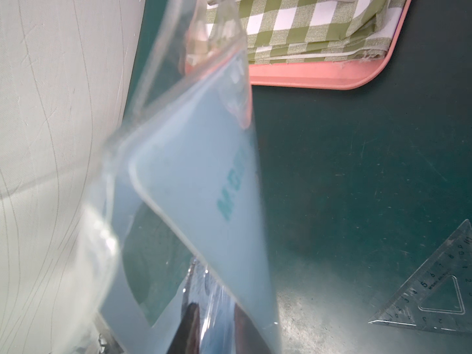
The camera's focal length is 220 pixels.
does the gripper need to shift right to line up with the pink tray @ (344,75)
1) No 2) Yes
Answer: 2) Yes
How far must the fingertips go to be at the ruler @ (452,265)?
1) 77.4 centimeters 2) 21.5 centimeters 3) 11.4 centimeters 4) 40.8 centimeters
Answer: 2) 21.5 centimeters
How much more forward travel do the fingers need to be level with the pink tray @ (344,75)?
1) 20.4 centimeters 2) 44.7 centimeters
Answer: 1) 20.4 centimeters
In the tool frame, what's the up-or-down component of the offset to the pink tray @ (344,75) from the tool axis?
1) 8.6 centimeters down 2) 8.6 centimeters up
Answer: 2) 8.6 centimeters up
